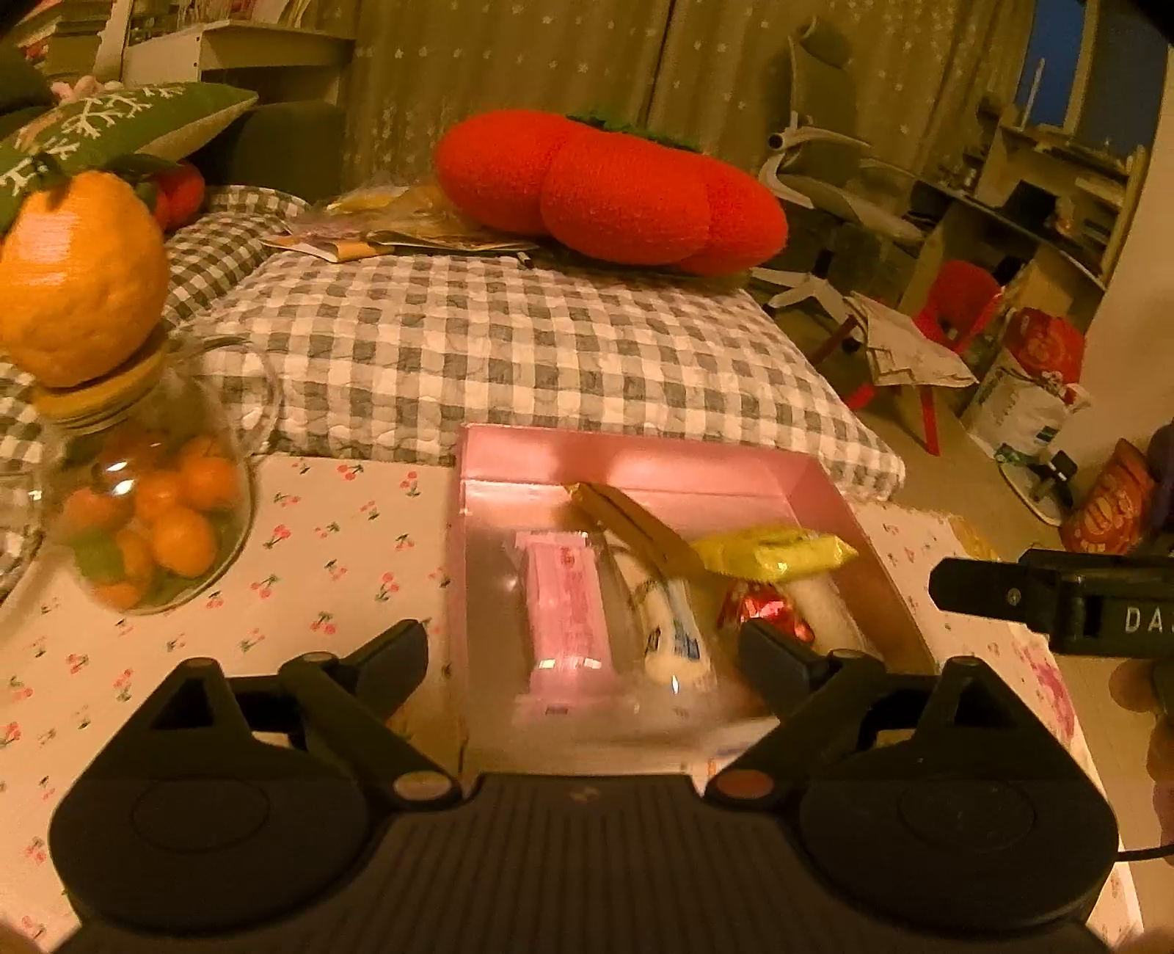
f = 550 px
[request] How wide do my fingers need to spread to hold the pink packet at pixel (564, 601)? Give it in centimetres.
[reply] About 3.6 cm.
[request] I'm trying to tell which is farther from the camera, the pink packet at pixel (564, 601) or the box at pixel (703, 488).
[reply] The box is the more distant one.
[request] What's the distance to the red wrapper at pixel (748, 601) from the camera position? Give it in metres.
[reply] I'd estimate 0.271 m.
